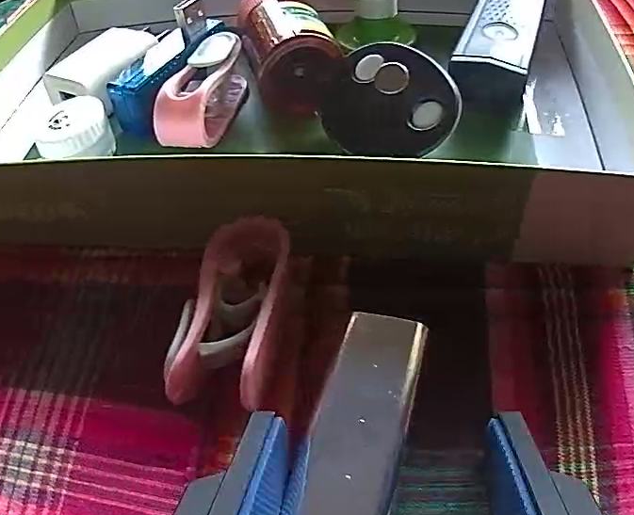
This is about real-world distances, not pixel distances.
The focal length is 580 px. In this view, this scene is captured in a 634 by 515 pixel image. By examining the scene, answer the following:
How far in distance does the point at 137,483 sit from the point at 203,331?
0.04 m

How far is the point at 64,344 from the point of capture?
0.496 feet

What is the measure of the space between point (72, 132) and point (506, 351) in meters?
0.15

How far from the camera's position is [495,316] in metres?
0.14

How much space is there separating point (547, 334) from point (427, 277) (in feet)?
0.12

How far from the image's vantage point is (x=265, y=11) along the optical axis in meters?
0.19

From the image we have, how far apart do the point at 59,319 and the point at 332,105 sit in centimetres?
10.6

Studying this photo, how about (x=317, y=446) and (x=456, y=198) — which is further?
(x=456, y=198)

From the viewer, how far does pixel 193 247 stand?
0.535 feet

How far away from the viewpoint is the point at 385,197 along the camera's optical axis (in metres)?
0.14

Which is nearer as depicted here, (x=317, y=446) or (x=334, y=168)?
(x=317, y=446)

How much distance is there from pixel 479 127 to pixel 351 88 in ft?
0.15

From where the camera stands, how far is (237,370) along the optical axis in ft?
0.46

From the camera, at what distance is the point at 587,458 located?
0.380 ft

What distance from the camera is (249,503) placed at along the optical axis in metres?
0.09

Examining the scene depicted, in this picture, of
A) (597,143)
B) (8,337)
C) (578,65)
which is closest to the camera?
(8,337)

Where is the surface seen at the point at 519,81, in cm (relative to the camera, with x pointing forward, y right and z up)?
(17.5, 6.5, 5.8)

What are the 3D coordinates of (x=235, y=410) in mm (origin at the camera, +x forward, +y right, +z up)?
(134, -20, -36)

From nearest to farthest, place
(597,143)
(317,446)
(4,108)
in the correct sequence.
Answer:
(317,446), (597,143), (4,108)

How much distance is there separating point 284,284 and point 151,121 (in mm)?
97

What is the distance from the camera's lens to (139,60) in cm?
19.9

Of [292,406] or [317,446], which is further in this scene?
[292,406]

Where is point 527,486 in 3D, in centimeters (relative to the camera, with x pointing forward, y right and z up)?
(8.7, 3.4, -3.8)
